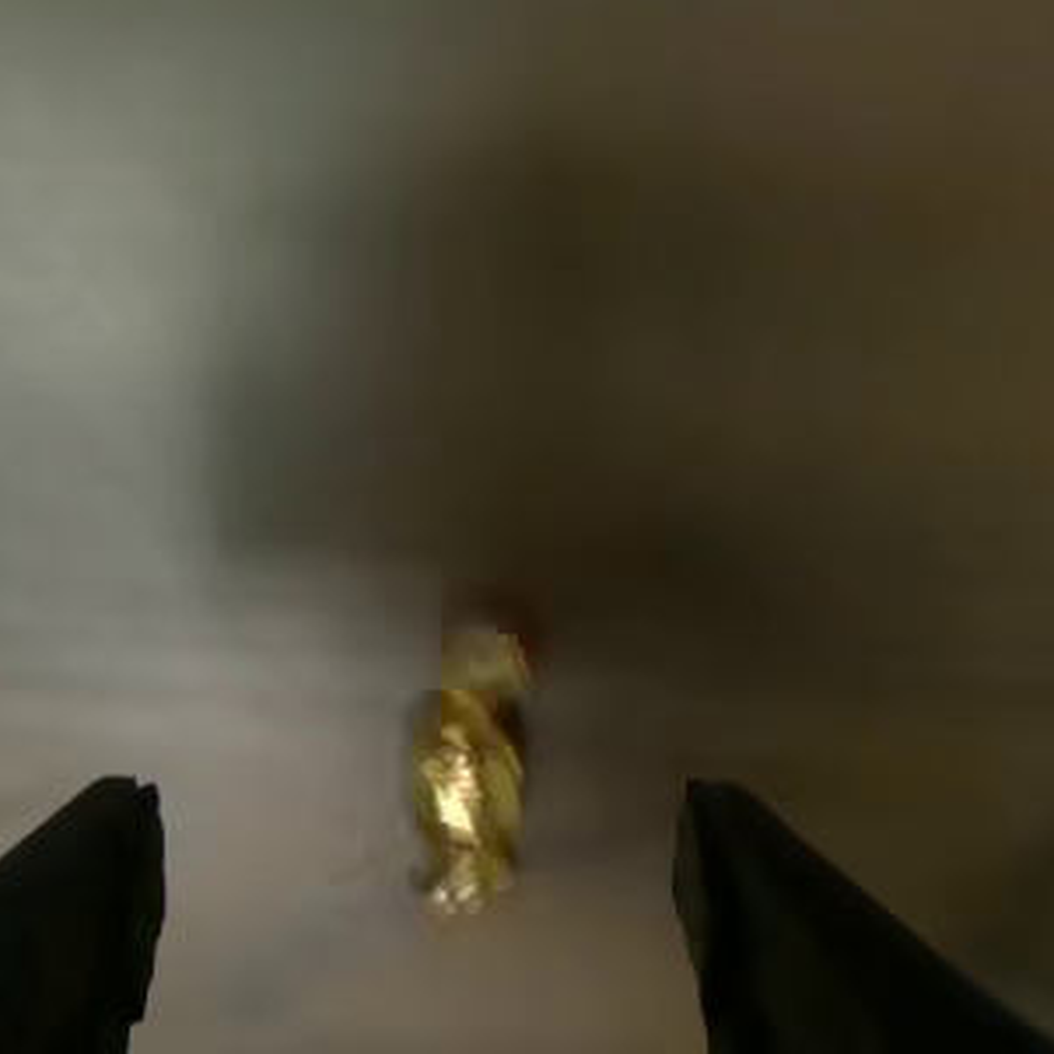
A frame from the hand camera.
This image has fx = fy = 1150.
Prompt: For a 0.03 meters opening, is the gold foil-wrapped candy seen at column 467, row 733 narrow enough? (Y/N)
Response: Y

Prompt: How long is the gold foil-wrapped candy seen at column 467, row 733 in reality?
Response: about 0.053 meters

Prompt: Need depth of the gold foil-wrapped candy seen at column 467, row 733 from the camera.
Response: about 0.189 meters

